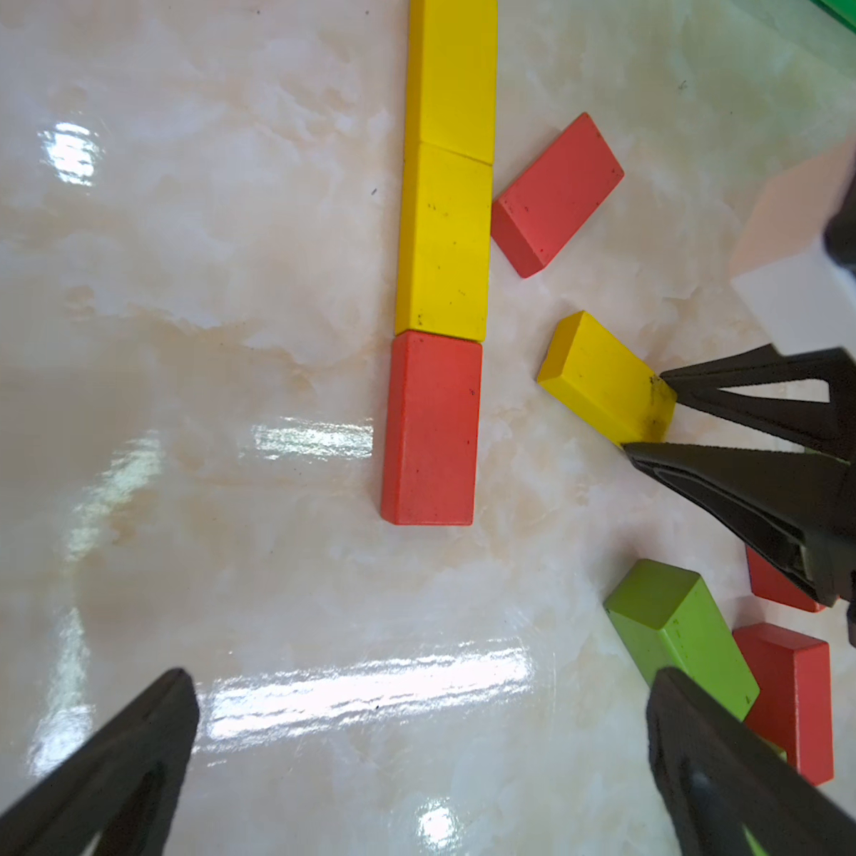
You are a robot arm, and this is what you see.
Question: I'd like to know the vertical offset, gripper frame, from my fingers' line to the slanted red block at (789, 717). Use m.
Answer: 0.115 m down

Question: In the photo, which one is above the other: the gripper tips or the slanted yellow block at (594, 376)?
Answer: the slanted yellow block at (594, 376)

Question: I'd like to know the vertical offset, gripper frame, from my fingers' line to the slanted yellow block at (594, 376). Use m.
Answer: 0.018 m up

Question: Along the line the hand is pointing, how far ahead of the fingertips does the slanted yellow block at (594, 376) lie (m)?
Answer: 0.111 m

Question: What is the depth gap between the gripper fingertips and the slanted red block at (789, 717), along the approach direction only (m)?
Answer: 0.069 m

